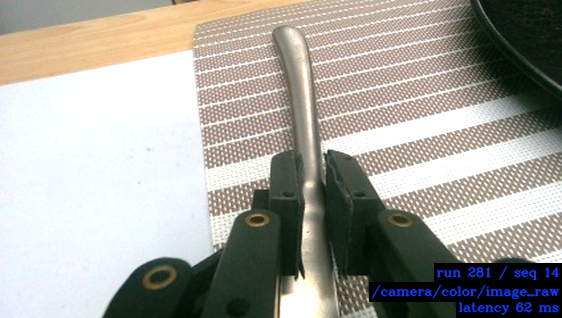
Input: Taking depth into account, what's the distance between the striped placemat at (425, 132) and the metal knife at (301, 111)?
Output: 57 millimetres
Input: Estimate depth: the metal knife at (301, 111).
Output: 128 millimetres
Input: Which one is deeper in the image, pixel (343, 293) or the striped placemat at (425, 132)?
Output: the striped placemat at (425, 132)
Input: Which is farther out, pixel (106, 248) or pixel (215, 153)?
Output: pixel (215, 153)
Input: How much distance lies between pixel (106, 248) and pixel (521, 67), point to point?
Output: 181 millimetres
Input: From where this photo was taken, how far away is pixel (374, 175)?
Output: 119 millimetres
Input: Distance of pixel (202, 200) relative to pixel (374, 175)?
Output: 71 millimetres
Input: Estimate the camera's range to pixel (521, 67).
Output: 119 millimetres
